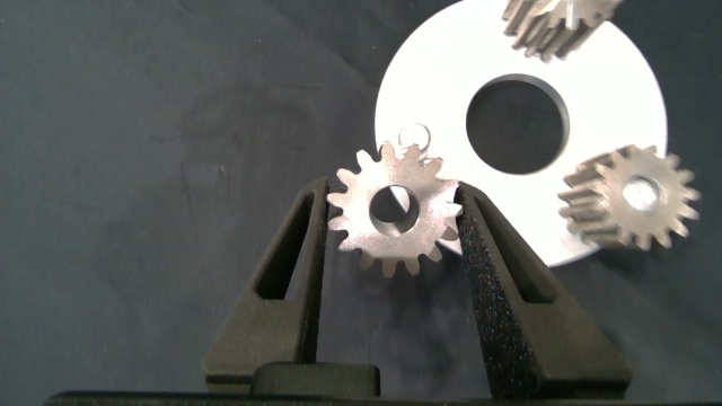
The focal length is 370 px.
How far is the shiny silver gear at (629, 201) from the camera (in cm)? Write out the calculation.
True span ≈ 4.0 cm
Edge pixels: (627, 246), (632, 146)
Apparent span = √((632 - 627)² + (246 - 146)²) = 100 px
Depth = focal length · true span / apparent span = 370 · 4.0 / 100 = 14.8 cm
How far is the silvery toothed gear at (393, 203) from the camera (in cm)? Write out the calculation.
True span ≈ 3.6 cm
Edge pixels: (391, 145), (396, 265)
Apparent span = √((396 - 391)² + (265 - 145)²) = 120 px
Depth = focal length · true span / apparent span = 370 · 3.6 / 120 = 11.1 cm
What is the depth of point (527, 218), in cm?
17.1
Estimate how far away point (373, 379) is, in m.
0.060
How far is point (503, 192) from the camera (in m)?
0.172
